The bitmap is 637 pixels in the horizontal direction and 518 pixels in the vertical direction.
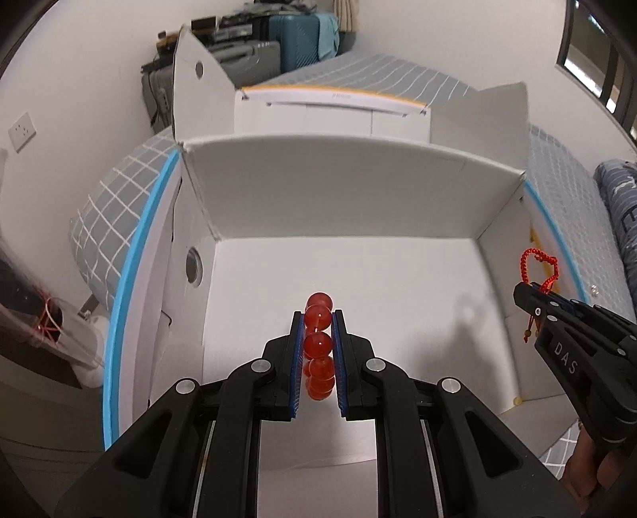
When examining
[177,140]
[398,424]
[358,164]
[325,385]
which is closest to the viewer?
[398,424]

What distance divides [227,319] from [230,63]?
28.93 inches

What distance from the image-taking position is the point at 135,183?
28.7cm

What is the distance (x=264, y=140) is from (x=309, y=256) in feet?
0.403

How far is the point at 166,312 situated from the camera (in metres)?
0.125

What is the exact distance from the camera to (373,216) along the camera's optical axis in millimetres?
234

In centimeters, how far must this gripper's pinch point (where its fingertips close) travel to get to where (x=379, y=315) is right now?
10.5

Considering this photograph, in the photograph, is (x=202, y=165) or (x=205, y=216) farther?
(x=205, y=216)

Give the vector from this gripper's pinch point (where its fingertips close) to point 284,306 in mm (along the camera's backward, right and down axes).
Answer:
(-85, -29, 5)

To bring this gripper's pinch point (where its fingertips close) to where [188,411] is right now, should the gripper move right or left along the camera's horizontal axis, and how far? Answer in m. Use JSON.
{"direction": "left", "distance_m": 0.038}

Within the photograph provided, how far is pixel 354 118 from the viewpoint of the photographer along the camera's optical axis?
1.148 feet

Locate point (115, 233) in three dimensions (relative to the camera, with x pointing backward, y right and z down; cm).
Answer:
(-24.4, -26.9, -3.8)

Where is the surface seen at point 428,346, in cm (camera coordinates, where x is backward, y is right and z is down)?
(-20.2, 10.4, 7.9)

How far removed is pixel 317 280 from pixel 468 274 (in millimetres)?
177

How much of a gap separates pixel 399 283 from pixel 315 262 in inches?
3.42

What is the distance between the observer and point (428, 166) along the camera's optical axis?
182 mm

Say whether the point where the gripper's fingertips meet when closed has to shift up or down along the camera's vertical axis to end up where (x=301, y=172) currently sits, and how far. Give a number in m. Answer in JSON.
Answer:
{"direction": "up", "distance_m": 0.104}

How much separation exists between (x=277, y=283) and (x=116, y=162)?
2.690 feet

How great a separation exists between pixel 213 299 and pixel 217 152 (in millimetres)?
129

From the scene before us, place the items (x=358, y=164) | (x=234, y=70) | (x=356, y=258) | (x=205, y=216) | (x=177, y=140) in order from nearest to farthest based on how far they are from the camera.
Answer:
(x=177, y=140) → (x=358, y=164) → (x=205, y=216) → (x=356, y=258) → (x=234, y=70)

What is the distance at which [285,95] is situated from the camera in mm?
323

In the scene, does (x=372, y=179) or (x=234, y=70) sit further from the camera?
(x=234, y=70)

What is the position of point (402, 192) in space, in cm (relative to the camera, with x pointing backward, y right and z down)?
(-20.8, 7.8, -6.3)

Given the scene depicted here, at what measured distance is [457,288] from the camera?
0.236m

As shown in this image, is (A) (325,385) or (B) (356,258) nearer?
(A) (325,385)

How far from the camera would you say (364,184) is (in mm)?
198

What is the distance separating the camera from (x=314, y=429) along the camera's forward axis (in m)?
0.161
